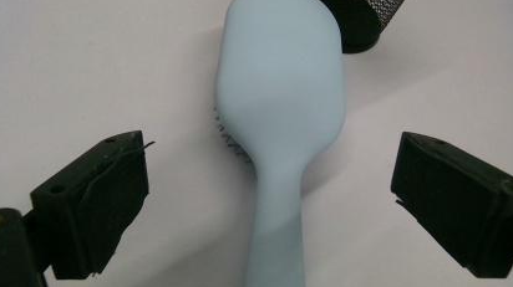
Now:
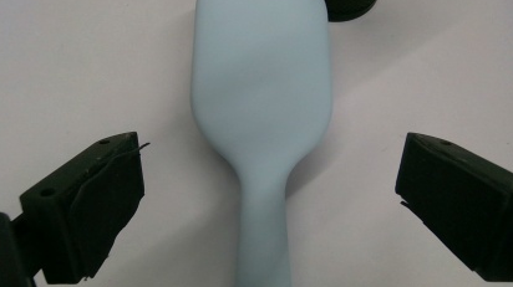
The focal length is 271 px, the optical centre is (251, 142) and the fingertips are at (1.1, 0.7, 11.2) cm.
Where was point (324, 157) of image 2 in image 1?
[334, 167]
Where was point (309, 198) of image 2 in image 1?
[320, 204]
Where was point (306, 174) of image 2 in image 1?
[318, 180]
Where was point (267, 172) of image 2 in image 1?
[286, 162]
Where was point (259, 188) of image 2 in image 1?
[276, 178]
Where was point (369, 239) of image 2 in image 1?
[377, 249]
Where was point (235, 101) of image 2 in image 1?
[258, 93]
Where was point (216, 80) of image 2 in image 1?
[241, 73]
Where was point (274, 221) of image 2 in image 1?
[292, 212]
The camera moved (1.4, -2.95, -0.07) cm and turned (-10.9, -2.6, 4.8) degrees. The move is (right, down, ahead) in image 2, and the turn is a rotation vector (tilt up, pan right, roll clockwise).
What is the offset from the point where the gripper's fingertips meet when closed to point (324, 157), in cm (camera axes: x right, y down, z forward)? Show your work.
In image 1: (334, 167)
Lens distortion: small
With the camera's turn undone = (334, 167) rotated by (10.9, 2.6, -4.8) degrees = (348, 108)
Shift in y = 108 - 157 = -49 px
Pixels from centre = 108 - 142 = -34 px
Depth = (focal length × move down - pixels from centre × move ahead) / shift = (271 × (-2.95) - (-34) × (-0.07)) / (-49) = (-799.45 - 2.38) / (-49) = -801.83 / (-49) = 16.4 cm
Right of the camera = (x - centre x) × depth / focal length = (324 - 251) × 16.4 / 271 = 4.4 cm
Down from the camera = (y - centre y) × depth / focal length = (157 - 142) × 16.4 / 271 = 0.9 cm
Offset = (right, down, depth) - fingertips = (4.4, 0.9, 16.4) - (1.1, 0.7, 11.2) = (3.3, 0.2, 5.2) cm
Between the fingers? no
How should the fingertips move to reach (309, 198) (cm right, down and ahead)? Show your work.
In image 1: (320, 204)
Lens distortion: small
With the camera's turn undone = (320, 204) rotated by (10.9, 2.6, -4.8) degrees = (334, 146)
Shift in y = 146 - 198 = -52 px
Pixels from centre = 146 - 142 = 4 px
Depth = (focal length × move down - pixels from centre × move ahead) / shift = (271 × (-2.95) - 4 × (-0.07)) / (-52) = (-799.45 - (-0.28)) / (-52) = -799.17 / (-52) = 15.4 cm
Right of the camera = (x - centre x) × depth / focal length = (309 - 251) × 15.4 / 271 = 3.3 cm
Down from the camera = (y - centre y) × depth / focal length = (198 - 142) × 15.4 / 271 = 3.2 cm
Offset = (right, down, depth) - fingertips = (3.3, 3.2, 15.4) - (1.1, 0.7, 11.2) = (2.2, 2.5, 4.2) cm
Between the fingers? no
